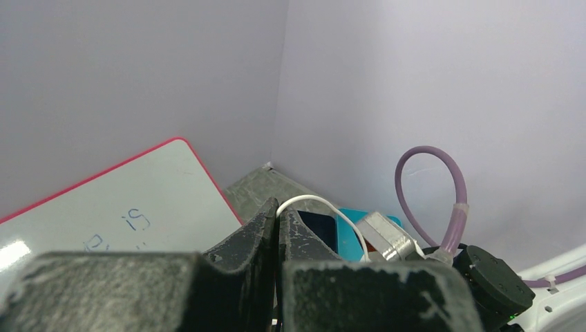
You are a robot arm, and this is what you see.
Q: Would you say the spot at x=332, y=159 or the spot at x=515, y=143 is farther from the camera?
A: spot at x=332, y=159
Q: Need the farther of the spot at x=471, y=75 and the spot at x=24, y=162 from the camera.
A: spot at x=471, y=75
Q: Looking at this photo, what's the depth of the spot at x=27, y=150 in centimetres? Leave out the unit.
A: 45.8
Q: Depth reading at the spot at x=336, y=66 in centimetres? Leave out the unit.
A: 77.9
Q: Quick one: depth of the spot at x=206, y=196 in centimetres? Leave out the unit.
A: 69.2
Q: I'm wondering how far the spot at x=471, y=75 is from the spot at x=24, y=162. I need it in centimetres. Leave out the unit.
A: 82.6
